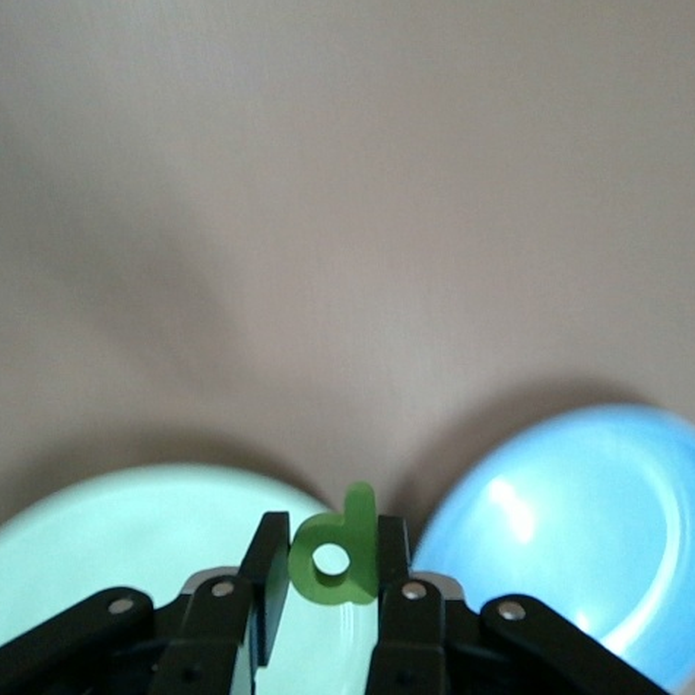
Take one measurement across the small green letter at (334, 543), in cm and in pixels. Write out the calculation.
Real span ≈ 2.2 cm
Endpoints: (292, 543), (375, 543)
Span in pixels = 375 - 292 = 83 px
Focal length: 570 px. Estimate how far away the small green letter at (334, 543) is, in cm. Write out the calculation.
Depth = focal length · real span / span in pixels = 570 · 2.2 / 83 = 15.1 cm
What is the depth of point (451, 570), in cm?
28.2
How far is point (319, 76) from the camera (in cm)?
22.7
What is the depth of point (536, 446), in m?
0.28
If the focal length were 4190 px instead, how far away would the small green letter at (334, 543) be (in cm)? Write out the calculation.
Depth = focal length · real span / span in pixels = 4190 · 2.2 / 83 = 111.1 cm
